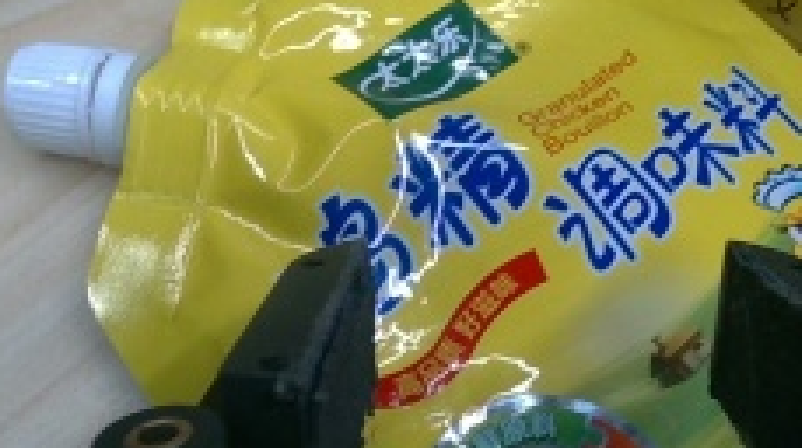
Which one, the white screw cap @ column 68, row 82 or the yellow spouted pouch, is not the rightmost of the two? the white screw cap
Suppose the white screw cap @ column 68, row 82 gets towed away from the yellow spouted pouch. Which side of the white screw cap @ column 68, row 82 is at the back, right or left? right
